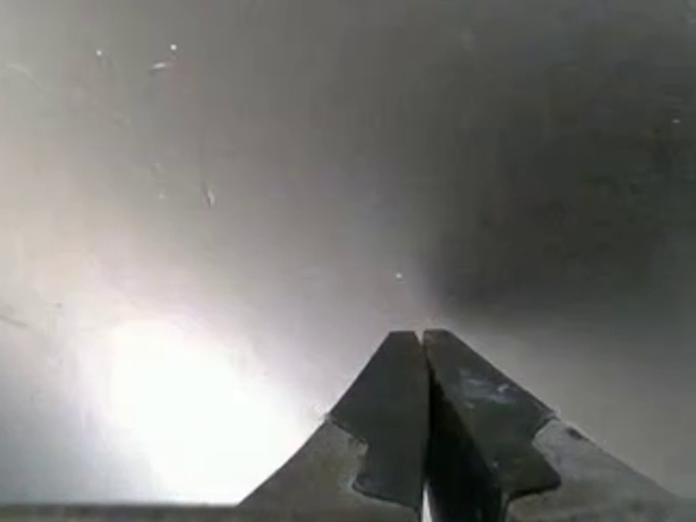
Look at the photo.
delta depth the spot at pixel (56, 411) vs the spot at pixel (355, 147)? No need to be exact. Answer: 5 cm
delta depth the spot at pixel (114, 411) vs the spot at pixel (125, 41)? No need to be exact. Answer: 4 cm
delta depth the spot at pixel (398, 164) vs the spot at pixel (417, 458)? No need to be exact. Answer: 4 cm
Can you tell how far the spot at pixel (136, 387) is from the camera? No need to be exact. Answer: 15 cm
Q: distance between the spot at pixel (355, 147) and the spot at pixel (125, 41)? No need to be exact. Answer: 5 cm
